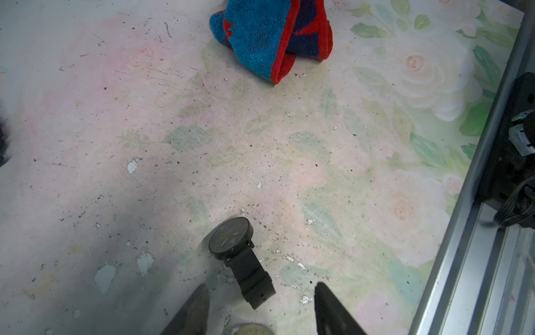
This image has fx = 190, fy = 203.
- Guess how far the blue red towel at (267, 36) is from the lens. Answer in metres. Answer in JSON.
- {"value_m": 0.198}
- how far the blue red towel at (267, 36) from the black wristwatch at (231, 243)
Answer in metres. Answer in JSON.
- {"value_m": 0.197}
